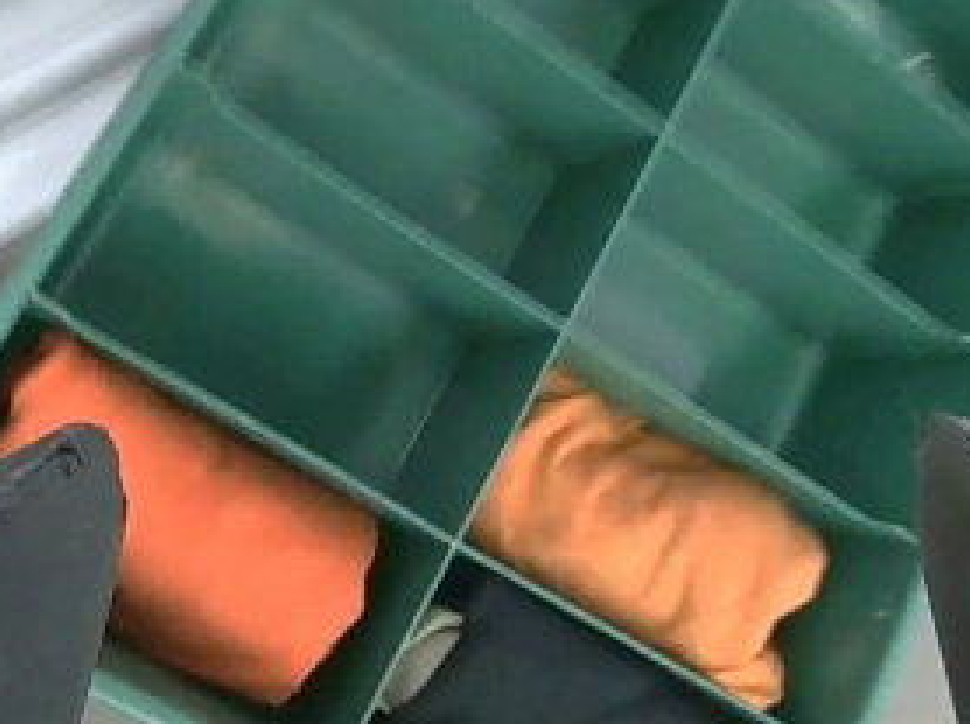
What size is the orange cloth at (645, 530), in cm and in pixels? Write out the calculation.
Real span ≈ 8.6 cm
Opposite edges: (508, 451), (790, 614)
Span in the image = √((790 - 508)² + (614 - 451)²) = 326 px
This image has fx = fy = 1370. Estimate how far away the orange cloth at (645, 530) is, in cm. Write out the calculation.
Depth = focal length × real span / span in the image = 1370 × 8.6 / 326 = 36.1 cm
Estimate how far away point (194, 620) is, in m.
0.307
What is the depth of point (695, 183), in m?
0.380
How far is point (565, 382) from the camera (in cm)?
37.0
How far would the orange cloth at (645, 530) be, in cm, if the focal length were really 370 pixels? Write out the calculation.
Depth = focal length × real span / span in the image = 370 × 8.6 / 326 = 9.8 cm
